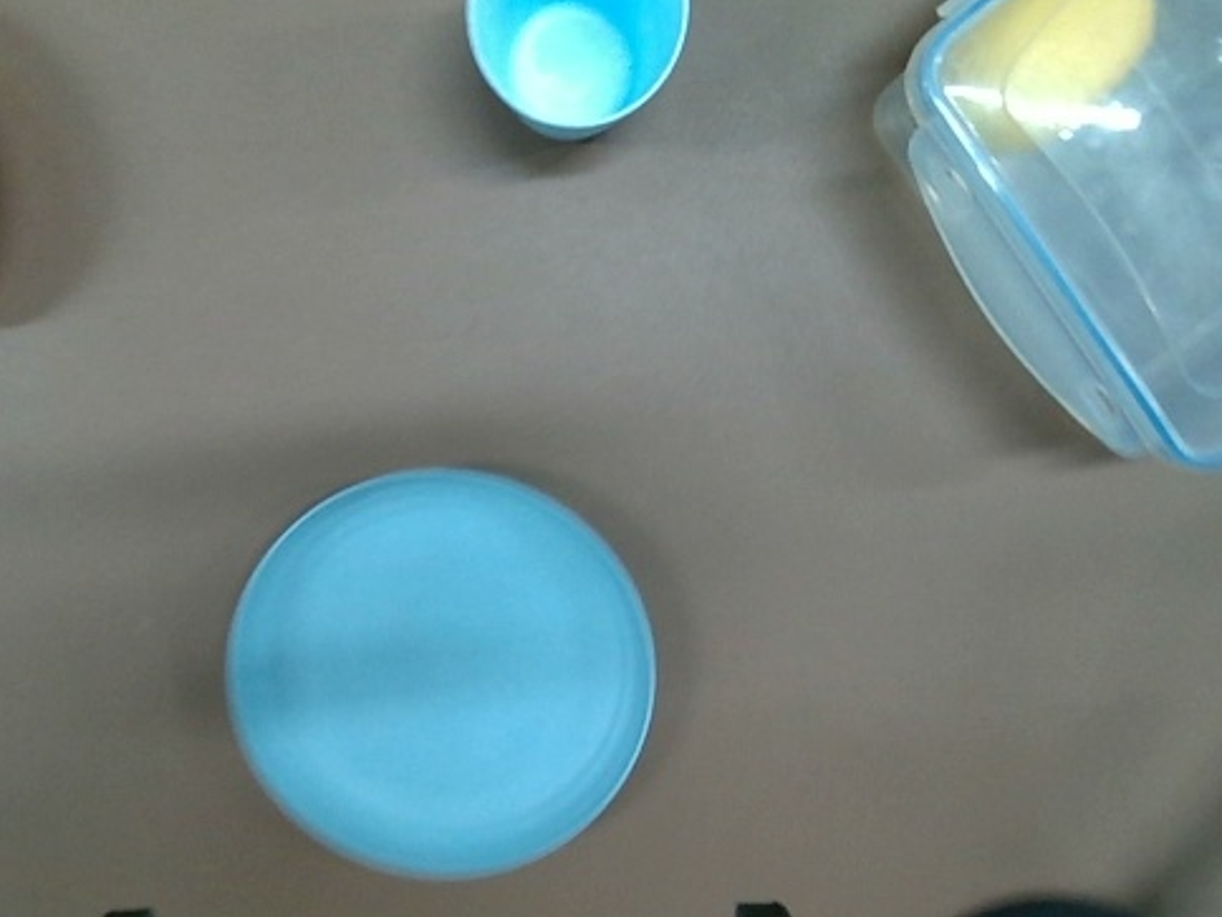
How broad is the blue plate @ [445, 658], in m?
Close to 0.205 m.
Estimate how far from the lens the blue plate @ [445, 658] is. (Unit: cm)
That's 47.7 cm.
